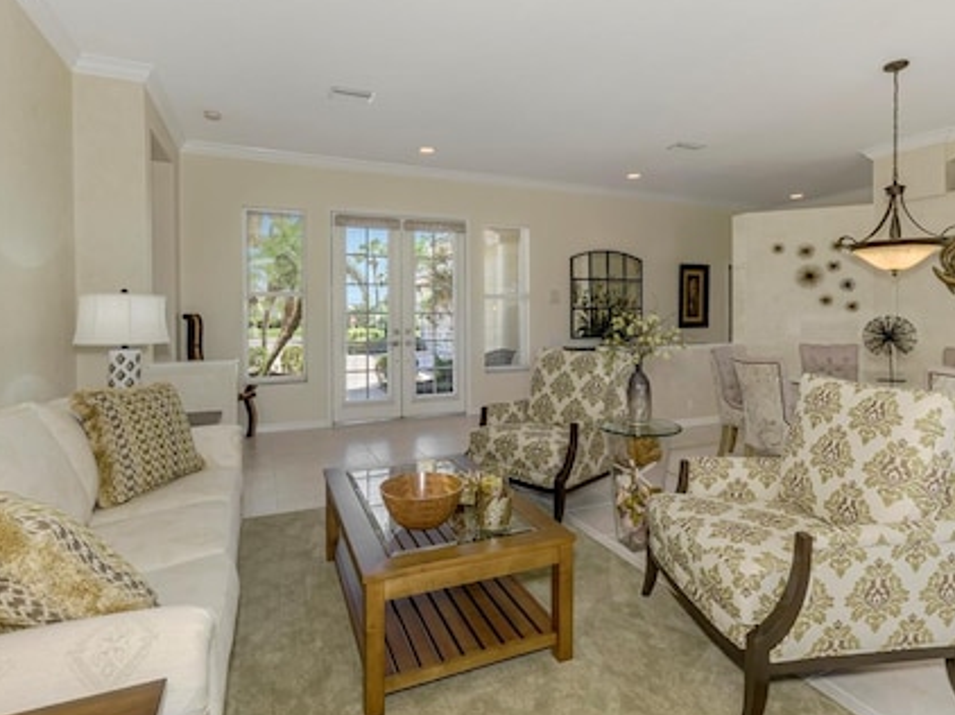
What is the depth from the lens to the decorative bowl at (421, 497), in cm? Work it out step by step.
Edge pixels: (381, 493), (462, 493)
Physical span parallel to the image plane ≈ 29.9 cm
Span in the image = 462 - 381 = 81 px
Focal length ≈ 550 px
Depth = focal length × physical span / span in the image = 550 × 29.9 / 81 = 203.0 cm
